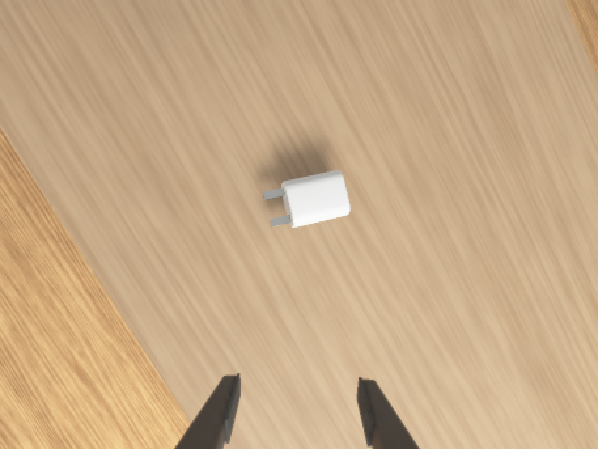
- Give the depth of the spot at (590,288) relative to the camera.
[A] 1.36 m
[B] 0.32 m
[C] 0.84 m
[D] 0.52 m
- B
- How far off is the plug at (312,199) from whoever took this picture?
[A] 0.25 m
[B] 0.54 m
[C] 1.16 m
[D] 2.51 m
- A
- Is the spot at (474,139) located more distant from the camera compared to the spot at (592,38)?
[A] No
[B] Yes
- A
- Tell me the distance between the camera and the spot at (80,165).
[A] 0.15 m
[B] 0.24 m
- B
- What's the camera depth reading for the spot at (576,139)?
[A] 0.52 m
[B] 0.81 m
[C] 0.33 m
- C
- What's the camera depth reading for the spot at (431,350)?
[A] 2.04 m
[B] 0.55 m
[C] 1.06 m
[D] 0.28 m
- D
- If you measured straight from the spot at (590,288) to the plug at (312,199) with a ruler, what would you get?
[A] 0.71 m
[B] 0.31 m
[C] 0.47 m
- B
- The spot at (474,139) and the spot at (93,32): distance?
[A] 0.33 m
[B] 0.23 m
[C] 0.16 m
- A
